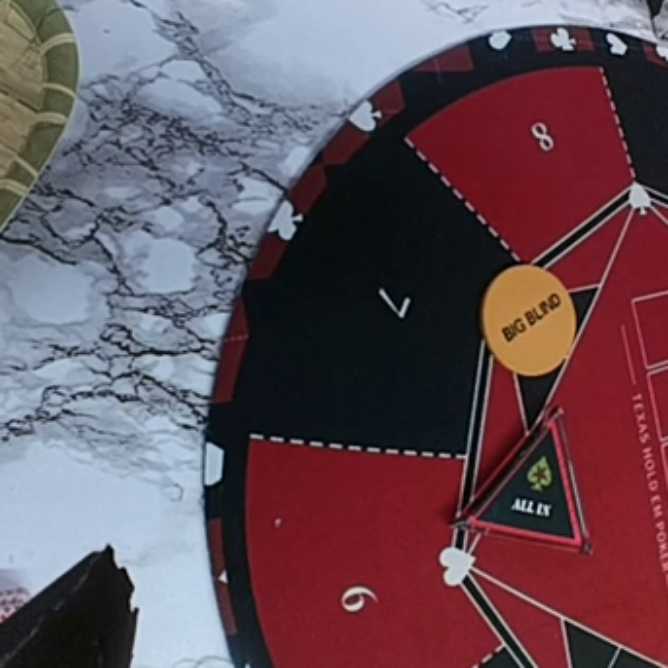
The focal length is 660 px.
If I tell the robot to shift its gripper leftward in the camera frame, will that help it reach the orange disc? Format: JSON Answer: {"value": "no"}
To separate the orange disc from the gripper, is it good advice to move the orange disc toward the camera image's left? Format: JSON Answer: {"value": "no"}
